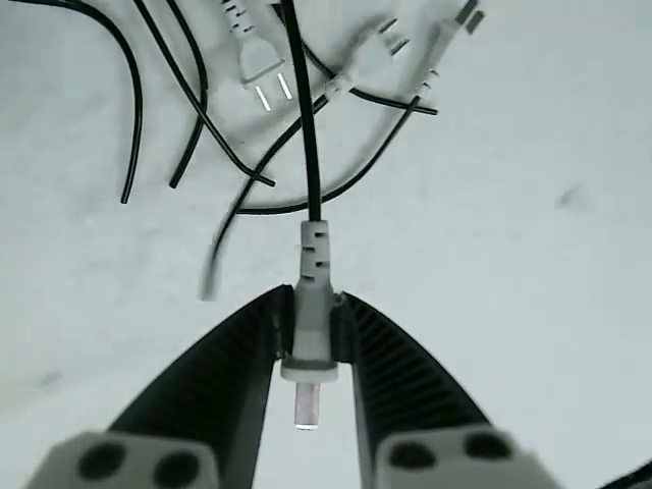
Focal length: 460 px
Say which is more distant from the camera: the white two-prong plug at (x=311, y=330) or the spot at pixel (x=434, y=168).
the spot at pixel (x=434, y=168)

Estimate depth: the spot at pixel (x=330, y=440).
34.4cm

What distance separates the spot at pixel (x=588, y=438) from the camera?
46.0cm

